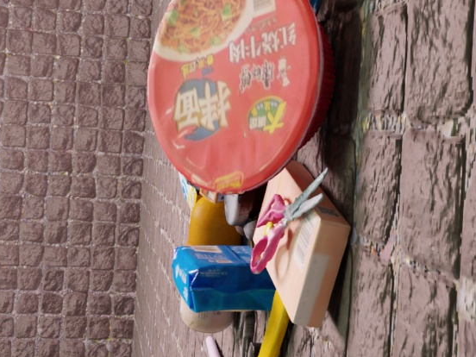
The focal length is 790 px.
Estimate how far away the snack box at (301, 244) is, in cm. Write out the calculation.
Endpoints: (292, 161), (317, 328)
Actual span ≈ 13.7 cm
Span in the image = √((317 - 292)² + (328 - 161)²) = 169 px
Distance from the camera = focal length · actual span / span in the image = 790 · 13.7 / 169 = 64.0 cm
